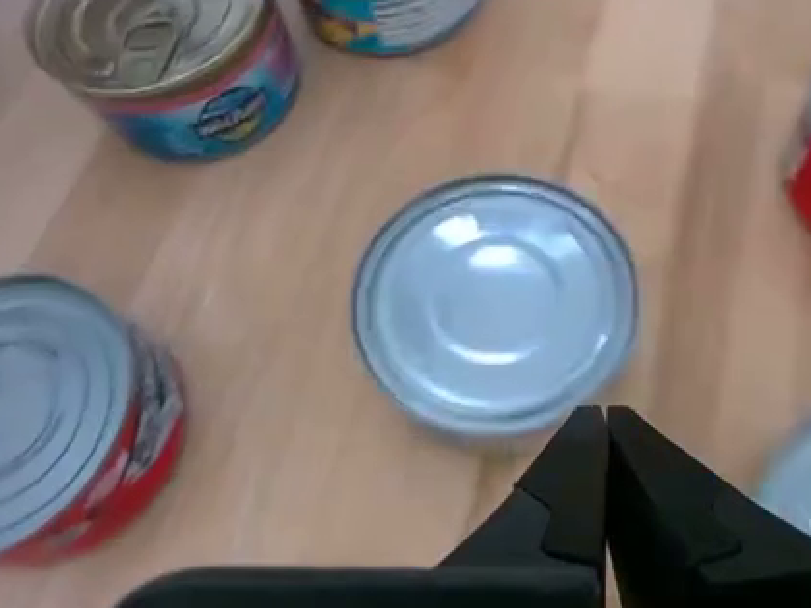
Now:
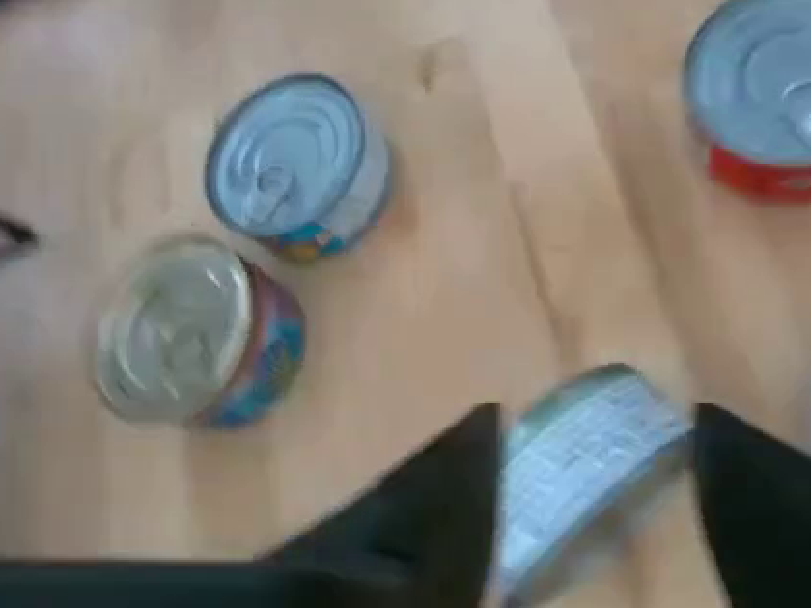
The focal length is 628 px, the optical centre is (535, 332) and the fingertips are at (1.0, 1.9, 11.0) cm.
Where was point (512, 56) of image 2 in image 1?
out of view
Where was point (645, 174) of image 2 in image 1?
[721, 155]
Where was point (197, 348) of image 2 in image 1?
[165, 41]
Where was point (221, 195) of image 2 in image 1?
out of view
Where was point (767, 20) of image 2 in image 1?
out of view
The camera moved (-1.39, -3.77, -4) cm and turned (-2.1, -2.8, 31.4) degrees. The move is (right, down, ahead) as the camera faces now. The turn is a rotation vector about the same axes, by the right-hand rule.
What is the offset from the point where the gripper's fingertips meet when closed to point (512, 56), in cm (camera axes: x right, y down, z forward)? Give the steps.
Match in image 1: out of view, so can't triangulate
Depth by eye ≈ 31.1 cm
Right of the camera = (x - centre x) × depth / focal length = (512 - 535) × 31.1 / 628 = -1.1 cm
Down from the camera = (y - centre y) × depth / focal length = (56 - 332) × 31.1 / 628 = -13.7 cm
From the fingertips = (right, down, depth) - fingertips = (-1.1, -13.7, 31.1) - (1.0, 1.9, 11.0) = (-2.1, -15.6, 20.1) cm
Between the fingers? no
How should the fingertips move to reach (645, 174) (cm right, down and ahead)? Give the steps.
Match in image 1: (721, 155)
Lens distortion: small
With the camera's turn undone = (721, 155) rotated by (2.1, 2.8, -31.4) degrees = (626, 47)
Parallax in y = 47 - 174 = -127 px
Pixels from centre = 47 - 332 = -285 px
Depth = (focal length × move down - pixels from centre × move ahead) / parallax = (628 × (-3.77) - (-285) × (-4)) / (-127) = (-2367.56 - 1140) / (-127) = -3507.56 / (-127) = 27.6 cm
Right of the camera = (x - centre x) × depth / focal length = (645 - 535) × 27.6 / 628 = 4.8 cm
Down from the camera = (y - centre y) × depth / focal length = (174 - 332) × 27.6 / 628 = -6.9 cm
From the fingertips = (right, down, depth) - fingertips = (4.8, -6.9, 27.6) - (1.0, 1.9, 11.0) = (3.8, -8.8, 16.6) cm
Between the fingers? no
